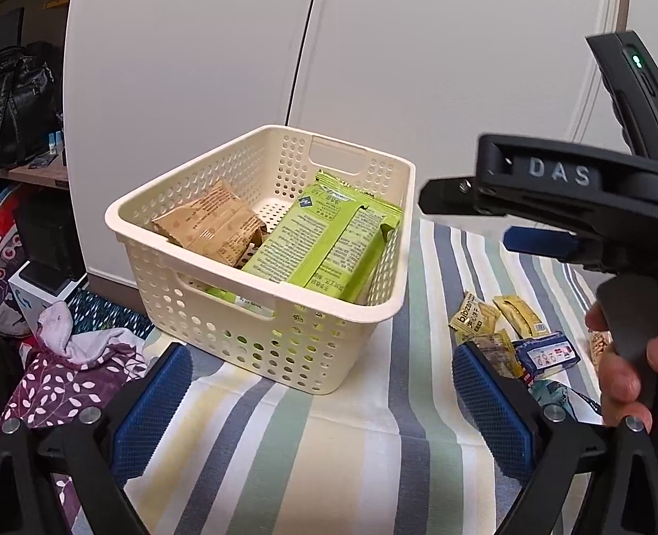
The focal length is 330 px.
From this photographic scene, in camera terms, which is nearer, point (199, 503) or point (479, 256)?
point (199, 503)

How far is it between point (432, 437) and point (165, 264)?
0.617ft

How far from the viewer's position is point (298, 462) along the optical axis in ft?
0.47

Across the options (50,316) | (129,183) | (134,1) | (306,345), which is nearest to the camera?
(306,345)

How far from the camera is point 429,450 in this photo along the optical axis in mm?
164

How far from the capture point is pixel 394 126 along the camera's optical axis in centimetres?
42.1

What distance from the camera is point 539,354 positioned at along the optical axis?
0.911 ft

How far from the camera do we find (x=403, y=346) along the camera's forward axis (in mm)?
283

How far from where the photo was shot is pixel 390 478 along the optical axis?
14.5 cm

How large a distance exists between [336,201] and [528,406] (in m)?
0.20

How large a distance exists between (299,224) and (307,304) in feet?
0.31

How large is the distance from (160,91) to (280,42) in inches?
7.89

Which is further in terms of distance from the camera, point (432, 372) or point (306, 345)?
point (432, 372)

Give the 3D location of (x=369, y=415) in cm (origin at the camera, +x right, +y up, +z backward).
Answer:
(2.7, -9.6, -19.7)

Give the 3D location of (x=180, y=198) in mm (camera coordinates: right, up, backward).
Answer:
(-125, 57, -251)

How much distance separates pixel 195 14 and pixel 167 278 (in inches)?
15.67

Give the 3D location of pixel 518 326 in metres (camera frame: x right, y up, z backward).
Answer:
(0.219, -0.069, -0.329)

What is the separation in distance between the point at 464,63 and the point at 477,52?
0.03 m

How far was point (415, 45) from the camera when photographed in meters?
0.35

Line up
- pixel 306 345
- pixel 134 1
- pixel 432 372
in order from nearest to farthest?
pixel 306 345 < pixel 432 372 < pixel 134 1

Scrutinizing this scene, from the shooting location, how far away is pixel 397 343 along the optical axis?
0.28 metres

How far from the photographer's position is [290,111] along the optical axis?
0.42m

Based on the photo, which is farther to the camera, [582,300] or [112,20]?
[582,300]
